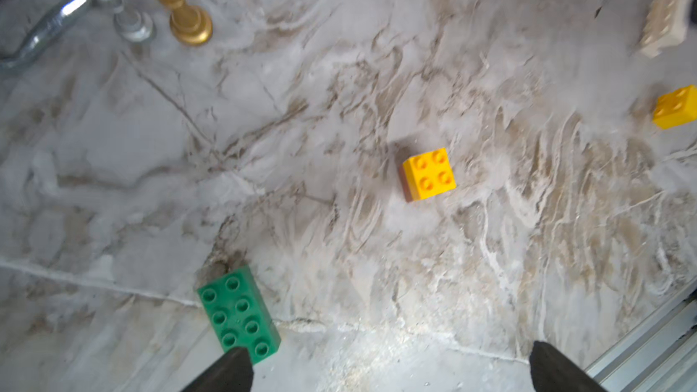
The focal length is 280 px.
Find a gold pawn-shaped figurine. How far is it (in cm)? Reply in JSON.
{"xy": [182, 9], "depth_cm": 20.1}
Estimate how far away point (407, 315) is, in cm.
24.8
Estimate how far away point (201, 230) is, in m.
0.22
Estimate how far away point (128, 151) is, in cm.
21.0
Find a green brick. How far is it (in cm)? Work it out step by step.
Location: (239, 315)
Opposite edges: (222, 277), (259, 362)
Apparent size = √((259 - 222)² + (362 - 277)²) = 93 px
Physical size ≈ 6.3 cm
Distance from the camera = focal length × physical size / apparent size = 280 × 6.3 / 93 = 19.0 cm
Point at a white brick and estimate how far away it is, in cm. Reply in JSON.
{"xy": [664, 21], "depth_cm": 31.9}
